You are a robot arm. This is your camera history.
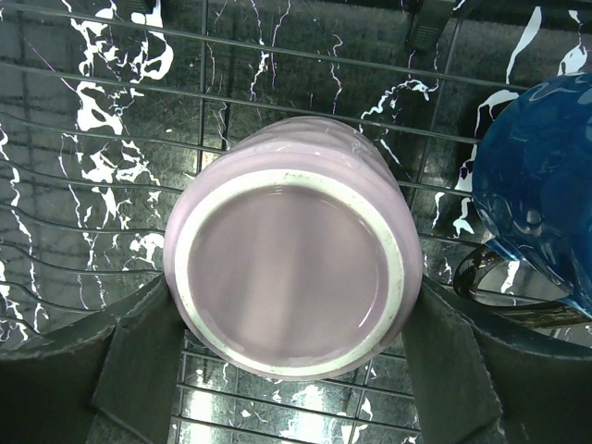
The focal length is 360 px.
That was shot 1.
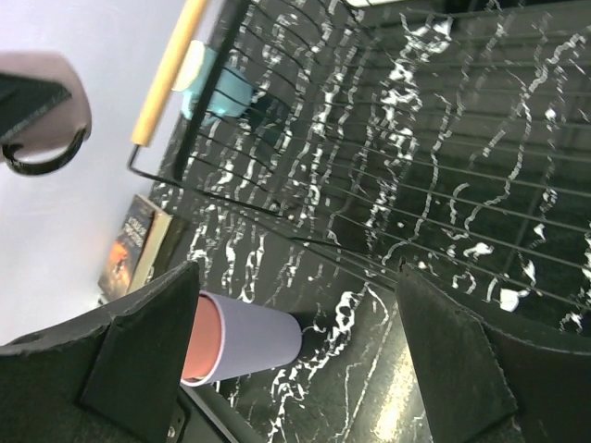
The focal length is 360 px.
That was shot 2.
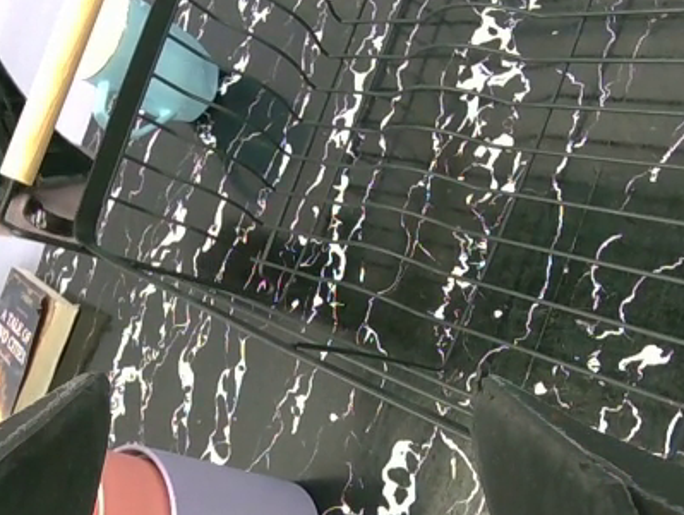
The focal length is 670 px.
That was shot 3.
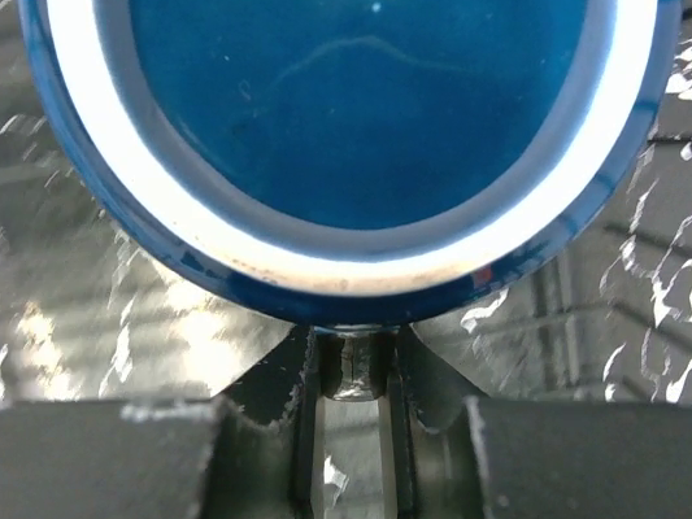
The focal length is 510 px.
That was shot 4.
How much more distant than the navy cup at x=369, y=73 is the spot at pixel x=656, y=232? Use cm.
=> 10.0 cm
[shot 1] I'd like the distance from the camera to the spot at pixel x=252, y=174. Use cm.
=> 9.9 cm
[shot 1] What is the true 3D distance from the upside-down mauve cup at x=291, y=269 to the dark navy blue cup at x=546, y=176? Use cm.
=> 9.2 cm
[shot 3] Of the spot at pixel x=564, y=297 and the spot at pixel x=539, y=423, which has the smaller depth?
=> The spot at pixel x=539, y=423
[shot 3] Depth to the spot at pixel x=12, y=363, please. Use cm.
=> 67.1 cm
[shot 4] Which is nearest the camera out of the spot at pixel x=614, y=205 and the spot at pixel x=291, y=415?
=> The spot at pixel x=291, y=415
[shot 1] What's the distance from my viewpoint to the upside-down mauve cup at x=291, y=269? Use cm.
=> 11.0 cm
